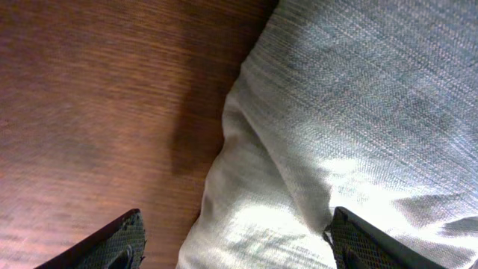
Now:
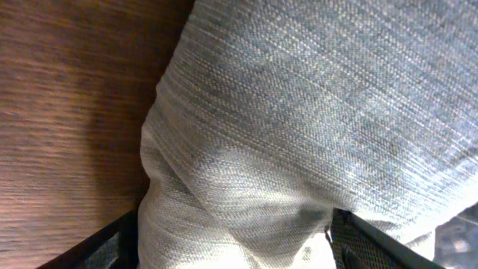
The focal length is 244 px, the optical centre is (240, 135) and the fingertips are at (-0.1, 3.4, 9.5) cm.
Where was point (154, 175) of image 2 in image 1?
[232, 132]
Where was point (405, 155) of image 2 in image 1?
[453, 130]
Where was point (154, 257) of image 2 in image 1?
[228, 192]
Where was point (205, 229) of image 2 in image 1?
[268, 177]
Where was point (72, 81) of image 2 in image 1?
[183, 60]
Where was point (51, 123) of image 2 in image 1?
[165, 90]
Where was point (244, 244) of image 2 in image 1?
[297, 195]
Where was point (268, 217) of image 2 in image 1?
[319, 180]
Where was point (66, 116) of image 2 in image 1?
[175, 86]
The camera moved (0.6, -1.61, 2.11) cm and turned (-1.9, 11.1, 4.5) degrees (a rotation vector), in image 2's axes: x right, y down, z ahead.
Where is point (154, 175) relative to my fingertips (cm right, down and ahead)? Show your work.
Same point in image 1: (232, 132)
Lens distortion: small
Corrected for the turn = (232, 132) rotated by (1.9, -11.1, -4.5) degrees = (183, 126)
Parallax in y = 126 − 175 = -49 px
Pixels from centre = 126 − 135 = -9 px
Depth = (focal length × move down − pixels from centre × move ahead) ÷ parallax = (244 × (-1.61) − (-9) × 2.11) ÷ (-49) = (-392.84 − (-18.99)) ÷ (-49) = -373.85 ÷ (-49) = 7.6 cm
Right of the camera = (x − centre x) × depth ÷ focal length = (154 − 240) × 7.6 ÷ 244 = -2.7 cm
Down from the camera = (y − centre y) × depth ÷ focal length = (175 − 135) × 7.6 ÷ 244 = 1.2 cm
Offset = (right, down, depth) − fingertips = (-2.7, 1.2, 7.6) − (-0.1, 3.4, 9.5) = (-2.6, -2.2, -1.9) cm
Between the fingers? no
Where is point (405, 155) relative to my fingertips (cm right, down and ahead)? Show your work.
Same point in image 1: (453, 130)
Lens distortion: small
Corrected for the turn = (453, 130) rotated by (1.9, -11.1, -4.5) degrees = (380, 110)
Parallax in y = 110 − 155 = -45 px
Pixels from centre = 110 − 135 = -25 px
Depth = (focal length × move down − pixels from centre × move ahead) ÷ parallax = (244 × (-1.61) − (-25) × 2.11) ÷ (-45) = (-392.84 − (-52.75)) ÷ (-45) = -340.09 ÷ (-45) = 7.6 cm
Right of the camera = (x − centre x) × depth ÷ focal length = (405 − 240) × 7.6 ÷ 244 = 5.1 cm
Down from the camera = (y − centre y) × depth ÷ focal length = (155 − 135) × 7.6 ÷ 244 = 0.6 cm
Offset = (right, down, depth) − fingertips = (5.1, 0.6, 7.6) − (-0.1, 3.4, 9.5) = (5.2, -2.8, -1.9) cm
Between the fingers? no
